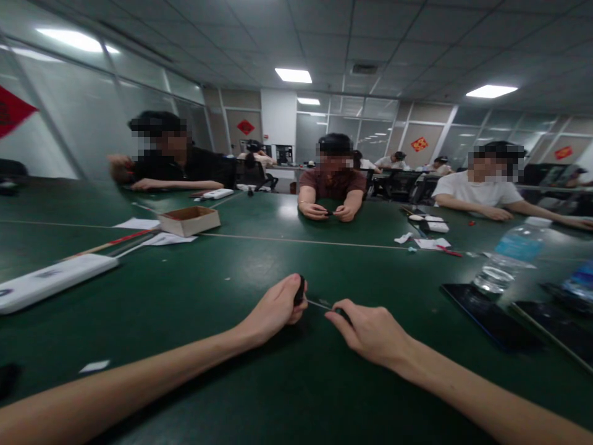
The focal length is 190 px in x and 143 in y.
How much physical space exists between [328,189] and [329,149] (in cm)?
28.3

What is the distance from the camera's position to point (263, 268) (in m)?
0.490

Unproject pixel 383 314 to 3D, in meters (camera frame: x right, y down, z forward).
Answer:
(0.125, 0.174, 0.255)

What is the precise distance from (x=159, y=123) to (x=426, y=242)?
1.620m

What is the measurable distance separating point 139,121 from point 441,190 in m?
1.896

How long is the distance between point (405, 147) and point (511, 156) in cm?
509.8

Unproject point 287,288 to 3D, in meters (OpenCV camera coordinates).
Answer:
(-0.011, 0.131, 0.293)

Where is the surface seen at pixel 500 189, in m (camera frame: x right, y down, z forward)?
(1.305, -0.283, 1.023)

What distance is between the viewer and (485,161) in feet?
3.132

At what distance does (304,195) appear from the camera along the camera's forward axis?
3.125ft

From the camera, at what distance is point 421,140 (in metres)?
4.767

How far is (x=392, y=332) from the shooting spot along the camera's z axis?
238 mm

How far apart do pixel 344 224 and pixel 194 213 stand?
52.4 cm

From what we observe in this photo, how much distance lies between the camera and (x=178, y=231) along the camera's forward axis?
615 millimetres

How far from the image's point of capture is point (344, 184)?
1.071 m

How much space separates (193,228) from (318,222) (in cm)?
40.5

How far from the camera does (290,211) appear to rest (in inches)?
34.03

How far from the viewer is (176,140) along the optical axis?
4.207 feet
